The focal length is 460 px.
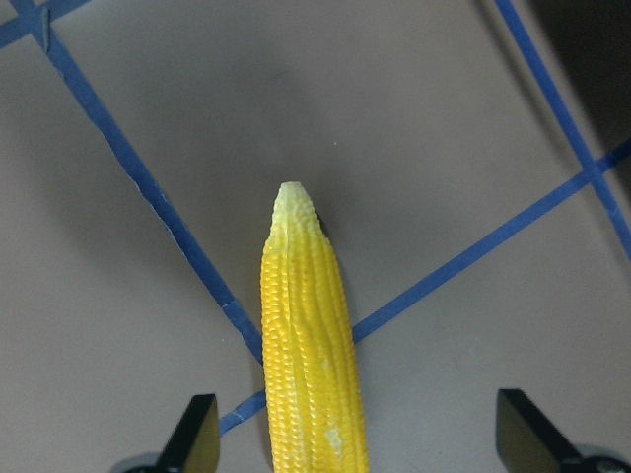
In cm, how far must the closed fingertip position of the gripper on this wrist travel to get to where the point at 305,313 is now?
7.3

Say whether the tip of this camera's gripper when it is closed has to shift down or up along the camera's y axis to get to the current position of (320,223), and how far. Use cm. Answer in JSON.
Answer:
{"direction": "up", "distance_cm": 6.6}

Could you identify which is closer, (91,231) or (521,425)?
(521,425)

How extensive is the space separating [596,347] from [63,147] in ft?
1.150

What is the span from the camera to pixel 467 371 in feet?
0.957

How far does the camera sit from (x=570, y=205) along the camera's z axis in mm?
296

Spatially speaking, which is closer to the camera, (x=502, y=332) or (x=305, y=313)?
(x=305, y=313)

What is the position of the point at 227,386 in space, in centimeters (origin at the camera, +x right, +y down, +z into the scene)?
(-5.2, 8.6, 26.4)

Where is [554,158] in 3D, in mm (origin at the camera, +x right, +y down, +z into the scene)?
(151, -51, 291)

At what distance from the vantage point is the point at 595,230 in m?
0.301

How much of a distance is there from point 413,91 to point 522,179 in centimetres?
9.0

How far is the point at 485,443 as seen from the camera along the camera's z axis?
0.978 feet

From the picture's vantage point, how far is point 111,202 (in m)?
0.244

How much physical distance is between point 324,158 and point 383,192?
0.040 meters

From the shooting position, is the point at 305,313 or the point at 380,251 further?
the point at 380,251

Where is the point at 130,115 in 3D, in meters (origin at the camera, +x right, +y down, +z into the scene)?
(-0.100, -0.065, 0.243)

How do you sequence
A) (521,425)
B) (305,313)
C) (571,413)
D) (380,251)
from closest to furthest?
(521,425)
(305,313)
(380,251)
(571,413)

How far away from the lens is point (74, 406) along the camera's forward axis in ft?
0.814

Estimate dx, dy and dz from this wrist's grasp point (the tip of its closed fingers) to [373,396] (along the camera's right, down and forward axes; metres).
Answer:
(0.021, 0.040, 0.121)

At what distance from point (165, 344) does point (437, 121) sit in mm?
204

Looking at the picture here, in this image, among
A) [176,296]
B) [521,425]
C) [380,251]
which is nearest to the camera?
[521,425]

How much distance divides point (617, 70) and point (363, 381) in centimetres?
25.7

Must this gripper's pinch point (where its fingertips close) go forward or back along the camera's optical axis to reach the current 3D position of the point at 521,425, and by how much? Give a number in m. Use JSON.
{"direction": "back", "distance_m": 0.033}

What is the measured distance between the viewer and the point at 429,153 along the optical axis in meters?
0.275

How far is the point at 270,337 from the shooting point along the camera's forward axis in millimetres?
235

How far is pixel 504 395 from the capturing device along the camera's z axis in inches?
5.51

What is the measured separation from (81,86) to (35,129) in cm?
3.2
